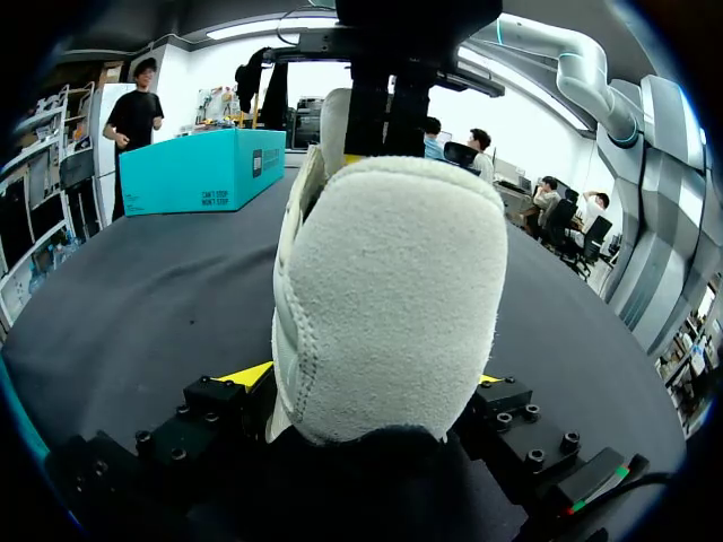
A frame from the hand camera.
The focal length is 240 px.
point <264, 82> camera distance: 1.88m
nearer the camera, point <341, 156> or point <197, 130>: Point <341, 156>
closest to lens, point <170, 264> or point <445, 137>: Point <170, 264>
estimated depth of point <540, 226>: 2.52m
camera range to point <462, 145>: 1.41m
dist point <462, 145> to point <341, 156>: 1.73m
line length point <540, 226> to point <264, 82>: 3.90m
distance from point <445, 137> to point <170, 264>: 3.21m
